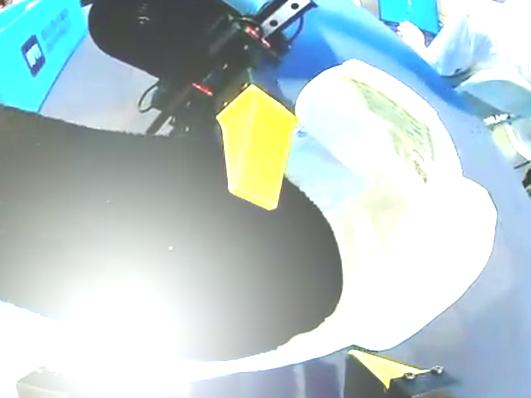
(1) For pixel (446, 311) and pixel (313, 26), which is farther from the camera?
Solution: Pixel (313, 26)
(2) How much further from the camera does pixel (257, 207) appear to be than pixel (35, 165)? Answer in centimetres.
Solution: About 4.7 cm
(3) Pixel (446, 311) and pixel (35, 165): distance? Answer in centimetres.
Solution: About 26.7 cm
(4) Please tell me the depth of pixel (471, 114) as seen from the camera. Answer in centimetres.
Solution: About 37.3 cm
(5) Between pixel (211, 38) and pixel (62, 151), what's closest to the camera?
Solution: Pixel (62, 151)
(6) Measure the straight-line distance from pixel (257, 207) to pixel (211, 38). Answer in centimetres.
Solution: About 10.1 cm
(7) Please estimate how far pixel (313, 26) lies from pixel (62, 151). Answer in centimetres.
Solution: About 54.0 cm
